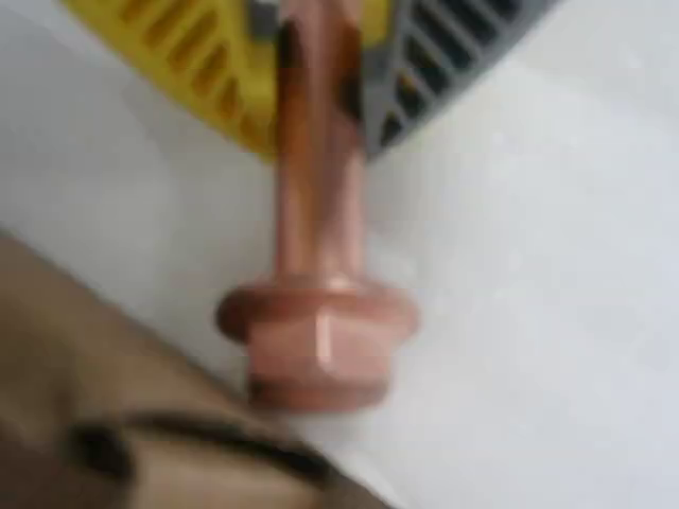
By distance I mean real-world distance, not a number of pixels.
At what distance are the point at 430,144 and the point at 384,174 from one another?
0.015 metres

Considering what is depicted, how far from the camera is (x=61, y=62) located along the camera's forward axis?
0.117 metres

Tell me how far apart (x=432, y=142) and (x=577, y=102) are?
41 millimetres

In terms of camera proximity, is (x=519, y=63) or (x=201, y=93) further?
(x=519, y=63)

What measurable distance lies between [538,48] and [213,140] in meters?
0.089

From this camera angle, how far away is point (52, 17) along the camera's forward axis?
11.5cm

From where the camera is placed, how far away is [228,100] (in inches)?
3.84

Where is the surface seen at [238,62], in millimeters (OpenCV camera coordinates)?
(-18, -35, 87)

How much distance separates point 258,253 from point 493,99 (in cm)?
7.5

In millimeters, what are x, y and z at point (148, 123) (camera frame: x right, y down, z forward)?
(-48, -33, 121)

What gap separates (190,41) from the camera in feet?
0.284

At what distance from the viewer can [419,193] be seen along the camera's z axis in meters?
0.130

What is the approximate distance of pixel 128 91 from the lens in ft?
0.392

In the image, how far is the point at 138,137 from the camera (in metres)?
0.122

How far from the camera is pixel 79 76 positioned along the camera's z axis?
11.8cm

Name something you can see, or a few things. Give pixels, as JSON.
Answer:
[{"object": "copper bolt", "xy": [315, 318]}]
